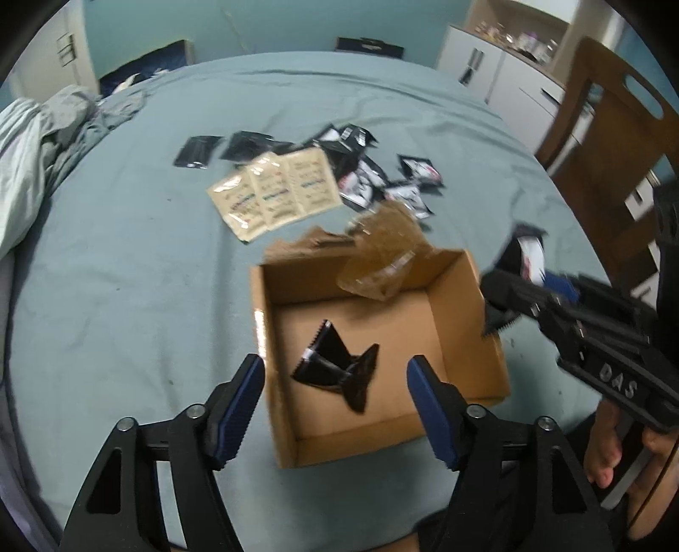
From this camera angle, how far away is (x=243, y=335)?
0.222m

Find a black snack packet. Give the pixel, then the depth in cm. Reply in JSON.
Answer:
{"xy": [335, 370], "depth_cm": 20.3}

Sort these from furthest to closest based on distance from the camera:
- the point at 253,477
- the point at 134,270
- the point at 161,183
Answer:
the point at 161,183 > the point at 134,270 > the point at 253,477

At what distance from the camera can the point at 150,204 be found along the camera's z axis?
0.269m

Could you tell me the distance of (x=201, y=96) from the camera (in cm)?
41.1

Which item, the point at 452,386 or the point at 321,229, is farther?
the point at 321,229

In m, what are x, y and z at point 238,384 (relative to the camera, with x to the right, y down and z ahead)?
(-0.038, 0.037, 0.093)

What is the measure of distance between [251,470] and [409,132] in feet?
1.748

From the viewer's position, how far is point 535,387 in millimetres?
237

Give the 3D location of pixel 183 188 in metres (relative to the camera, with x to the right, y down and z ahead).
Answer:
(-0.200, -0.132, 0.284)

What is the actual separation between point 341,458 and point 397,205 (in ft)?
0.562

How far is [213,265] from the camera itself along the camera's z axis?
24.5 centimetres

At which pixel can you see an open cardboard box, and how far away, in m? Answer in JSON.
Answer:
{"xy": [467, 306], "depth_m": 0.207}

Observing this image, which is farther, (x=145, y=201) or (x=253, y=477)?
(x=145, y=201)

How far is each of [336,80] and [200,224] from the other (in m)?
0.507

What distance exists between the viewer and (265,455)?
0.181 meters

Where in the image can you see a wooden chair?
(611,140)

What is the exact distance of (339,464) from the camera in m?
0.190

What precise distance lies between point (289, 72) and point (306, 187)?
482 millimetres

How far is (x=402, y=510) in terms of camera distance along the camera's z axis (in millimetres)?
175
